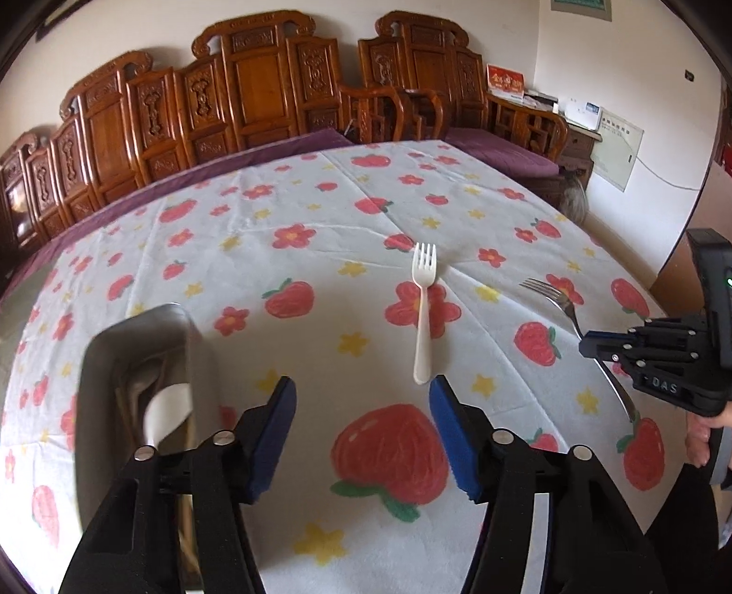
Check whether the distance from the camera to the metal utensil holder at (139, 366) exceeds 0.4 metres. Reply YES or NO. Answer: NO
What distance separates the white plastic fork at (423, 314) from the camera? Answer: about 0.251 metres
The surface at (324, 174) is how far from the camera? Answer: about 0.481 metres
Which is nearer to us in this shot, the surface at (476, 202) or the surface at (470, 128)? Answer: the surface at (476, 202)
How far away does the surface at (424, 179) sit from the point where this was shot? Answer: about 0.466 metres
